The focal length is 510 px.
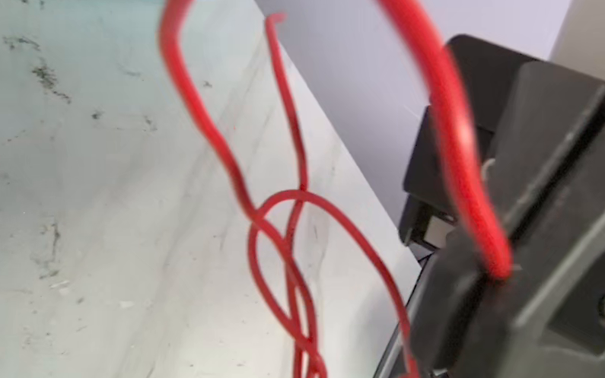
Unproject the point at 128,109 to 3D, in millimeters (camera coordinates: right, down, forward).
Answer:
(-126, -54, 416)

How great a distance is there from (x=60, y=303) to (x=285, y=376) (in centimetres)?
16.9

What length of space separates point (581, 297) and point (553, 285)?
51 millimetres

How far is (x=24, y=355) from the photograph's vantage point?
0.912 ft

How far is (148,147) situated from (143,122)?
0.02 m

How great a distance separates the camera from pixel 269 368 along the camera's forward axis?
0.39 m

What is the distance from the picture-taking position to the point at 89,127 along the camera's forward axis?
1.246 ft

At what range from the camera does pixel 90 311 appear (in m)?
0.32

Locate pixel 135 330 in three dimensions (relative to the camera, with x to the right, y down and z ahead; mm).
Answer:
(-98, 81, 328)

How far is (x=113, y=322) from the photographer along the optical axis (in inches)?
12.62

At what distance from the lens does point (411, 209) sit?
164mm

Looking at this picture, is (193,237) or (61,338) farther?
(193,237)

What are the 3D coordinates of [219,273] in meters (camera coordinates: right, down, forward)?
(-0.059, 0.060, 0.401)

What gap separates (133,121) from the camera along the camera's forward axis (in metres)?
0.41

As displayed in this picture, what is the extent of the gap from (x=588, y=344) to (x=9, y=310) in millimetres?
275

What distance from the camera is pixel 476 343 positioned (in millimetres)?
66

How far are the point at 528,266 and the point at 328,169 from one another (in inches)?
21.32

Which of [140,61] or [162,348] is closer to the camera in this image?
[162,348]

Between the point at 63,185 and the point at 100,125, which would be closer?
the point at 63,185

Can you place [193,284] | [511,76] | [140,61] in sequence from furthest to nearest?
1. [140,61]
2. [193,284]
3. [511,76]

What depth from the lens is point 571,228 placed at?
7.4 cm

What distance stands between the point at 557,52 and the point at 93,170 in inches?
12.40

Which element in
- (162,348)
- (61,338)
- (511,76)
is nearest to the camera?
(511,76)
